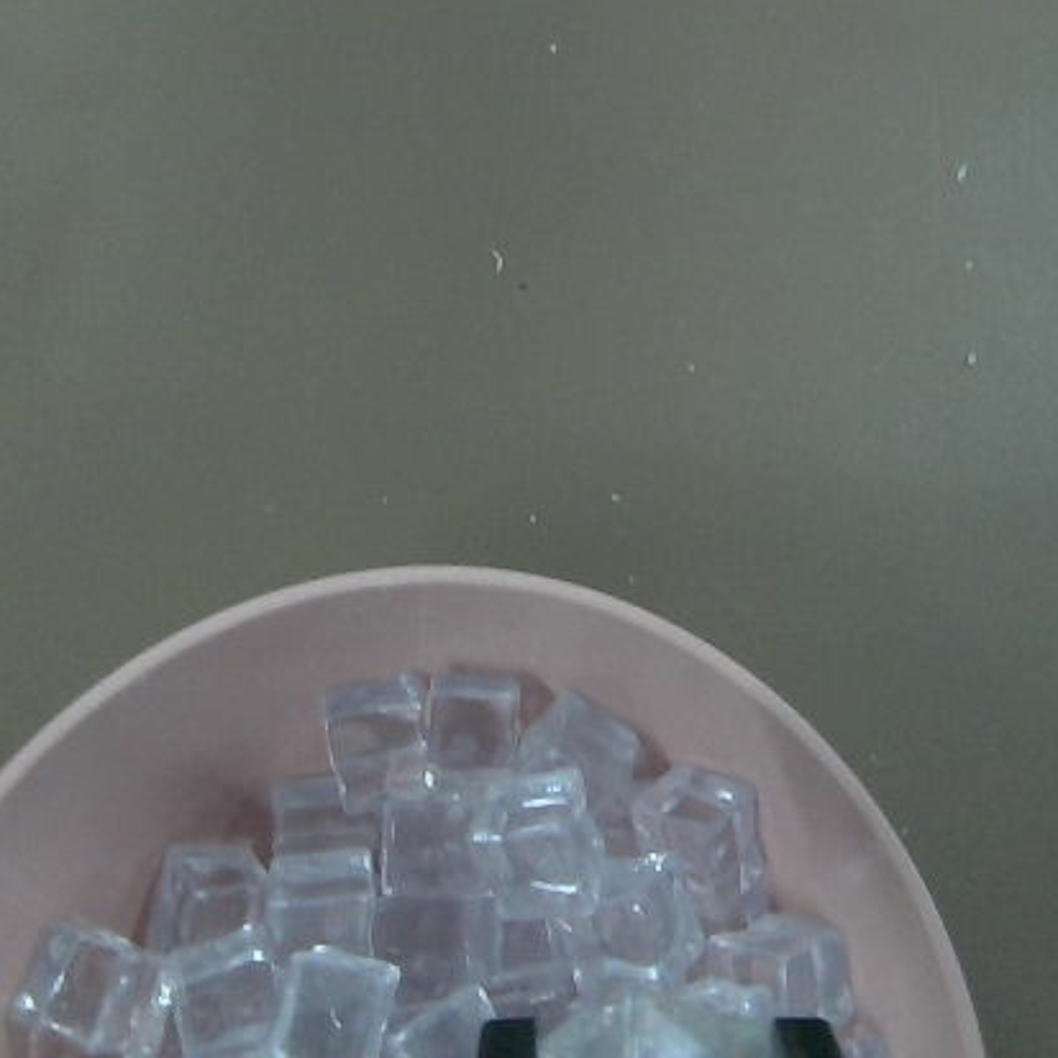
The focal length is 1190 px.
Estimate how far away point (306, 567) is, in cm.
33.3
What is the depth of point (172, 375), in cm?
35.0
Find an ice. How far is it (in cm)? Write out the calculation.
Location: (90, 1000)
Edges: (19, 990), (165, 990)
Size in pixels = 165 - 19 = 146 px
Physical size ≈ 2.9 cm
Distance = focal length * physical size / size in pixels = 1190 * 2.9 / 146 = 23.6 cm
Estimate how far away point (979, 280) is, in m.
0.40
